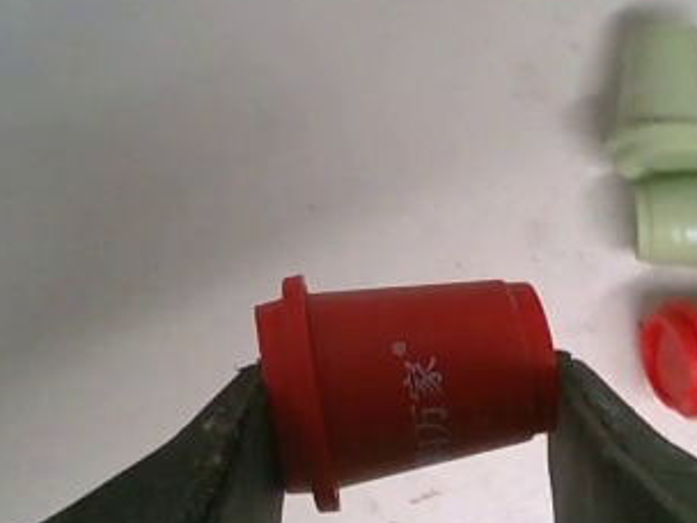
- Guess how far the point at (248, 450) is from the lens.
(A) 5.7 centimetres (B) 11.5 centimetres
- (B) 11.5 centimetres
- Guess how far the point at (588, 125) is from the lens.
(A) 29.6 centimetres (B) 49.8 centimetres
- (A) 29.6 centimetres
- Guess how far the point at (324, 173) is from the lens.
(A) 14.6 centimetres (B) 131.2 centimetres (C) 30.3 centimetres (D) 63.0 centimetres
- (C) 30.3 centimetres
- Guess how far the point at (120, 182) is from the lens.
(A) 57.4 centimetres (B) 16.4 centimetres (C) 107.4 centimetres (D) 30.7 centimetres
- (D) 30.7 centimetres
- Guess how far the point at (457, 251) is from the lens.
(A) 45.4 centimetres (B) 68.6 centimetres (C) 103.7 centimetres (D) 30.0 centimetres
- (D) 30.0 centimetres
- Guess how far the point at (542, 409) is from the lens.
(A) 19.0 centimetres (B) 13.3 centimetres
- (B) 13.3 centimetres
